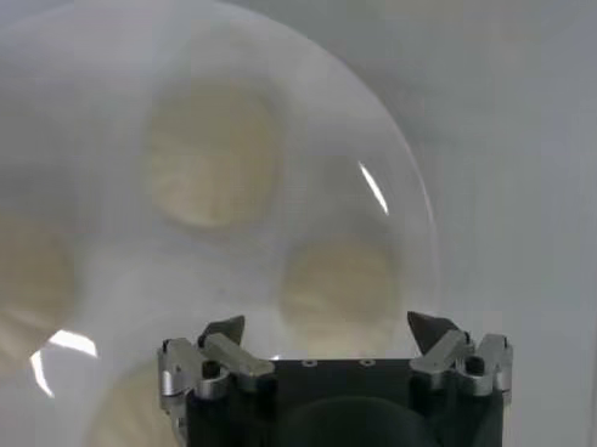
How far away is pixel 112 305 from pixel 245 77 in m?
0.155

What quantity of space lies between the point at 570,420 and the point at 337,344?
0.821 ft

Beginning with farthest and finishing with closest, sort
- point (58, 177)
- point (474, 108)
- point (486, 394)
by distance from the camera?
point (474, 108), point (58, 177), point (486, 394)

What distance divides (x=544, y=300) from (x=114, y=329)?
0.332 metres

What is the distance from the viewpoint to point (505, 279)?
320 millimetres

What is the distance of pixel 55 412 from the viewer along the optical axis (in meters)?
0.226

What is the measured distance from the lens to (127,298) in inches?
9.31

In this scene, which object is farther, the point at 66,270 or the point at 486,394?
the point at 66,270

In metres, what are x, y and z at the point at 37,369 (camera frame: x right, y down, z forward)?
(-0.145, 0.081, 0.223)

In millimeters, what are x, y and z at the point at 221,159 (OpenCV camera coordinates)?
(-47, -39, 248)

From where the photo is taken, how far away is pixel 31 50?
8.03 inches

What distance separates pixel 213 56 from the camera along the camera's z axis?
0.234 metres

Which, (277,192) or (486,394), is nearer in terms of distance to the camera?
(486,394)

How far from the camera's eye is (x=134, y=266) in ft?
0.778

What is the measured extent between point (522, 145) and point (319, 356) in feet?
0.773

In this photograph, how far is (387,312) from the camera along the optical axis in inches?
10.61

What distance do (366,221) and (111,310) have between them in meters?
0.166

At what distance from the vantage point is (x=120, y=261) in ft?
0.771

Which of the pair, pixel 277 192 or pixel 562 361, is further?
pixel 562 361

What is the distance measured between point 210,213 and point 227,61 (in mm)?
90

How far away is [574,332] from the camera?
34.3cm

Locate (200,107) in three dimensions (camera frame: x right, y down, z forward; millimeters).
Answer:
(-59, -69, 241)

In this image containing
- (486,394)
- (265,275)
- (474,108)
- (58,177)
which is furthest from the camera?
(474,108)
